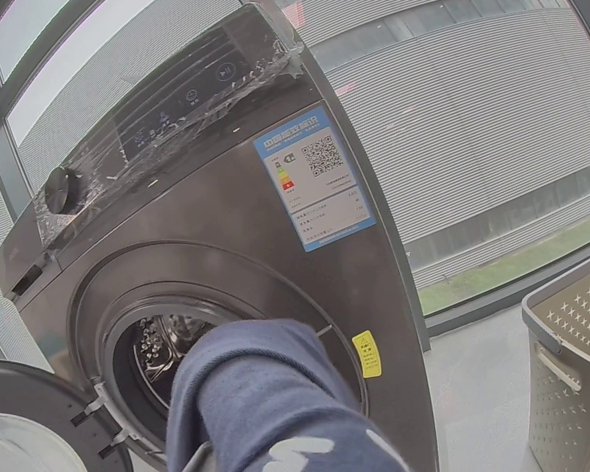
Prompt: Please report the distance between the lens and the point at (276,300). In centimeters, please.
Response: From where the picture was taken, the point at (276,300) is about 27.1 cm away.

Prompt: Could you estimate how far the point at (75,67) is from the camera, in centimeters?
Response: The point at (75,67) appears at a camera distance of 100.4 cm.

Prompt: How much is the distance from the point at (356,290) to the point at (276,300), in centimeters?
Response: The segment joining the point at (356,290) and the point at (276,300) has a length of 7.8 cm.

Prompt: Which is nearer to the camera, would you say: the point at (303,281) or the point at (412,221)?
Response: The nearer to the camera, of the point at (303,281) and the point at (412,221), is the point at (303,281).

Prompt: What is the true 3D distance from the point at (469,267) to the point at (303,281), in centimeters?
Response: Measured point to point, the point at (469,267) and the point at (303,281) are 101.7 cm apart.

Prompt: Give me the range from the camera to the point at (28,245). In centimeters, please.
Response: In this image, the depth of the point at (28,245) is roughly 28.5 cm.

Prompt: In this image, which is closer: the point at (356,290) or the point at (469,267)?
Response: Measured from the camera, the closer of the point at (356,290) and the point at (469,267) is the point at (356,290).

